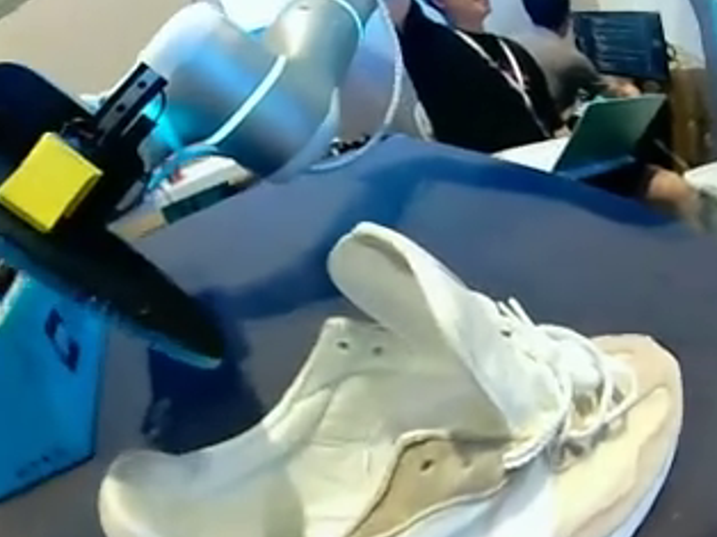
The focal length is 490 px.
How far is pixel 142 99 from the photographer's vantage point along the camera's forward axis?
201 millimetres

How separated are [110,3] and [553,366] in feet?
8.115

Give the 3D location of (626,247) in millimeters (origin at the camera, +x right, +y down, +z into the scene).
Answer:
(268, -36, 433)

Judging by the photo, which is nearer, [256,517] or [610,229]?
[256,517]

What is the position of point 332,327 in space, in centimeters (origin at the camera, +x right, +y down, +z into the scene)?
(-1.1, 2.4, 19.3)

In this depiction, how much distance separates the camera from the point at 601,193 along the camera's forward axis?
1.847ft

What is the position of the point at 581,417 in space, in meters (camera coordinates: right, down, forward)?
(0.094, 0.055, 0.179)

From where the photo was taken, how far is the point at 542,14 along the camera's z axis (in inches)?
71.86

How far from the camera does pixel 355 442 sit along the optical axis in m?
0.208

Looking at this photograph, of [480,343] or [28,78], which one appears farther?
[28,78]

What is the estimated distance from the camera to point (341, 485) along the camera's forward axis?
0.193 m

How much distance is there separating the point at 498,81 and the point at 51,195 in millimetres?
1513

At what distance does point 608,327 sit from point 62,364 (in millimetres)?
458

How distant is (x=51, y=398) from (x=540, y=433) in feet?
1.145

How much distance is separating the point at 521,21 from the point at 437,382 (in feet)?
7.106

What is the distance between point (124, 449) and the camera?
0.335m

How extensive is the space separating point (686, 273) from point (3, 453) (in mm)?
620

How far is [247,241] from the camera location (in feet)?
2.285

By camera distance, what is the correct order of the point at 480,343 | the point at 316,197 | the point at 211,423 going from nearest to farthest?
the point at 480,343
the point at 211,423
the point at 316,197

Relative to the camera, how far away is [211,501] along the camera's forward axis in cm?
16.9

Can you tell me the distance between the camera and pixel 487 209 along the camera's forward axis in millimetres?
585

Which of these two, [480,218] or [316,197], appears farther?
[316,197]

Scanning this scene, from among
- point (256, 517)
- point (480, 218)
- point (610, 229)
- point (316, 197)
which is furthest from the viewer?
point (316, 197)
